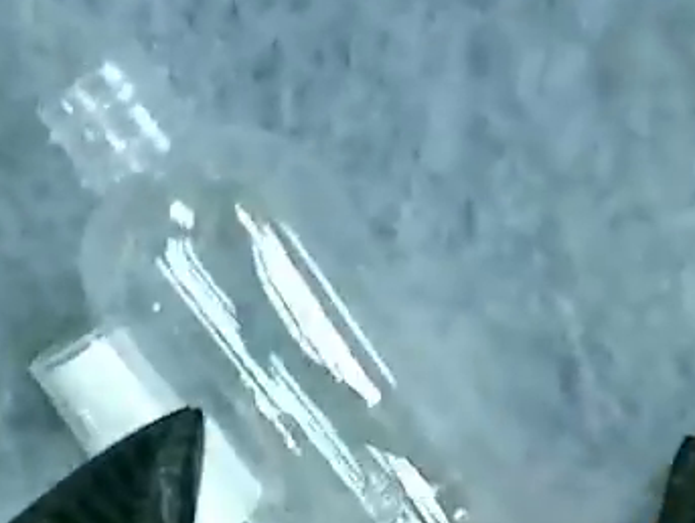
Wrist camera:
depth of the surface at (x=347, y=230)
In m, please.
About 0.158 meters

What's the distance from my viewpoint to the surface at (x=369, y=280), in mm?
About 161 millimeters

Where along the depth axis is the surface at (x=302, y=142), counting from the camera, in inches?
About 6.0 inches

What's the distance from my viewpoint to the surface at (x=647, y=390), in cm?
About 17.4 centimeters

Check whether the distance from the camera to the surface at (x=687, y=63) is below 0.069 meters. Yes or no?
No

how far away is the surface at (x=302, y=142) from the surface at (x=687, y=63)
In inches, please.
About 2.6 inches

